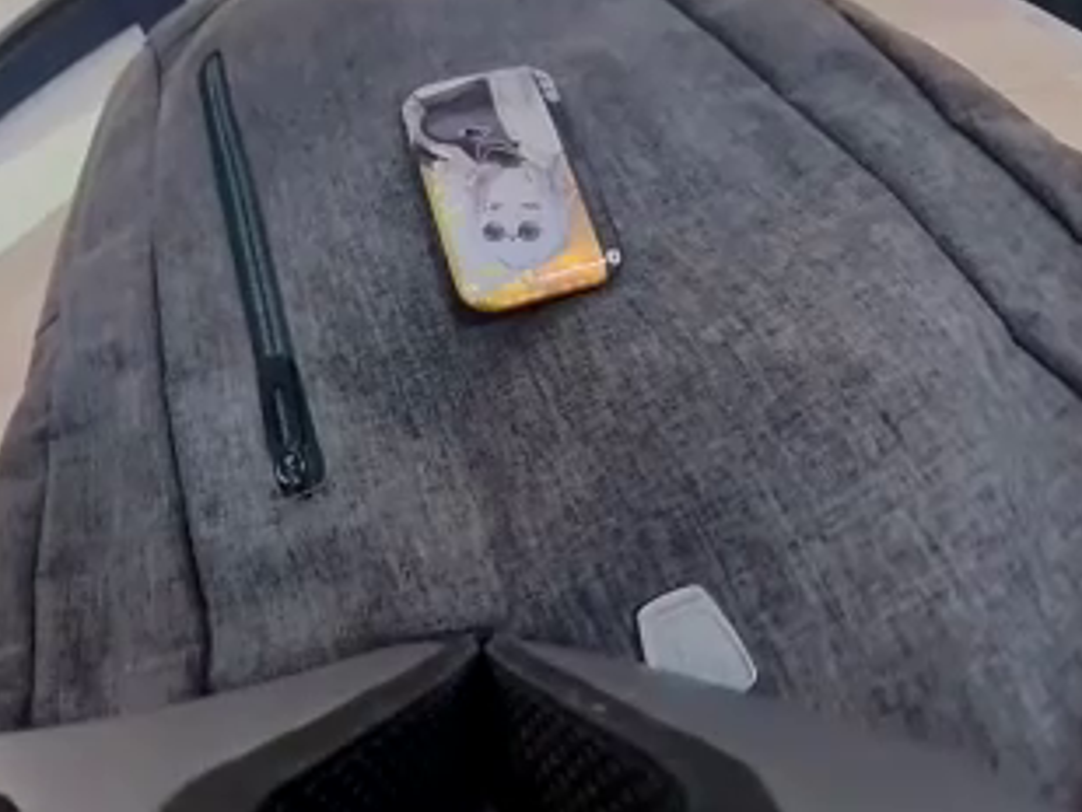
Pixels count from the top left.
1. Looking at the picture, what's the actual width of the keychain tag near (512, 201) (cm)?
Approximately 3.9 centimetres.
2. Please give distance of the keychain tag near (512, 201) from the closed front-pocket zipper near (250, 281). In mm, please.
Approximately 79 millimetres.
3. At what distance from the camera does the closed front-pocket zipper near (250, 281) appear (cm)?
Approximately 14.6 centimetres.
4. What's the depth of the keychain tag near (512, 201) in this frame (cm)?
Approximately 13.2 centimetres.
